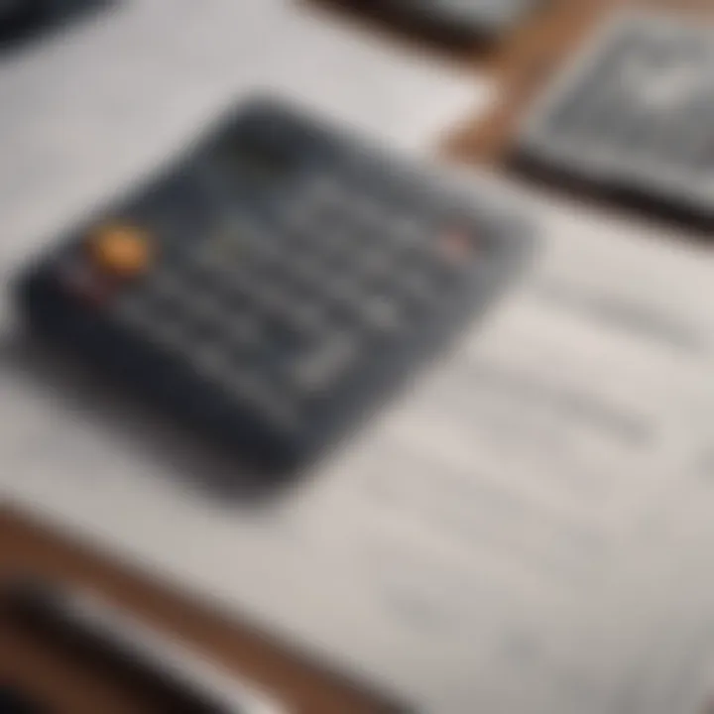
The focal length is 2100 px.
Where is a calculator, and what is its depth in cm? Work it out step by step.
Location: (277, 281)
Opposite edges: (31, 316), (531, 241)
Size in the image = √((531 − 31)² + (316 − 241)²) = 506 px
Actual size ≈ 14.6 cm
Distance from the camera = focal length × actual size ÷ size in the image = 2100 × 14.6 ÷ 506 = 60.6 cm
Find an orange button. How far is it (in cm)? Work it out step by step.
Location: (121, 249)
Opposite edges: (89, 239), (152, 258)
Size in the image = √((152 − 89)² + (258 − 239)²) = 66 px
Actual size ≈ 1.9 cm
Distance from the camera = focal length × actual size ÷ size in the image = 2100 × 1.9 ÷ 66 = 60.5 cm
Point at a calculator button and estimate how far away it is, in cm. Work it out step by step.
Location: (325, 363)
Opposite edges: (297, 384), (355, 340)
Size in the image = √((355 − 297)² + (384 − 340)²) = 73 px
Actual size ≈ 2.0 cm
Distance from the camera = focal length × actual size ÷ size in the image = 2100 × 2.0 ÷ 73 = 57.5 cm
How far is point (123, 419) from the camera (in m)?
0.583
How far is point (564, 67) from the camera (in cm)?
70.1
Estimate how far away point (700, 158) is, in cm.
65.5
